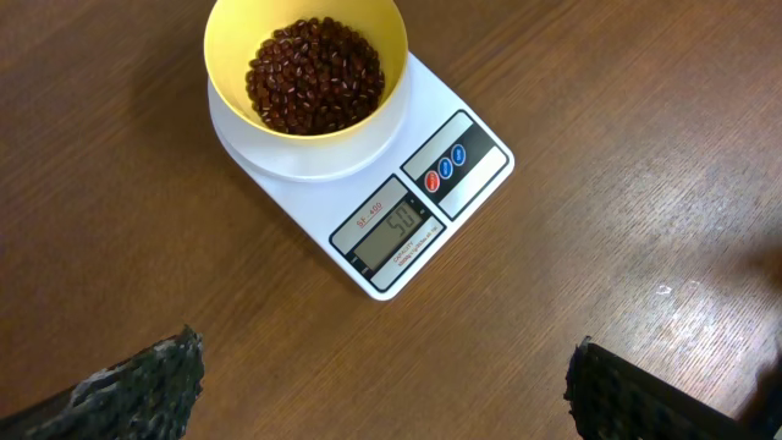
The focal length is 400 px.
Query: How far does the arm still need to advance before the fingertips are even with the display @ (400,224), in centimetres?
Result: 18.6
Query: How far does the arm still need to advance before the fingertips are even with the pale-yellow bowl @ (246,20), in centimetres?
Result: 21.5
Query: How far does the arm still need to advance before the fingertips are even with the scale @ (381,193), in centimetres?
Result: 19.5
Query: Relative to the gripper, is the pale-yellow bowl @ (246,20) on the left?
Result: yes
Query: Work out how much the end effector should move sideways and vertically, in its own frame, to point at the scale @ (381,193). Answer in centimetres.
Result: left: 0.7, then down: 3.6
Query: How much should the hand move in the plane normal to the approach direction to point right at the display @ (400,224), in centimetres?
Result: right: 0.6, then down: 5.6
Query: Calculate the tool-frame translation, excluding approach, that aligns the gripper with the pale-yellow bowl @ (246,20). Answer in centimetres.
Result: left: 9.4, then up: 7.7
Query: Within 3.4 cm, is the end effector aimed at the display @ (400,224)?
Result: no
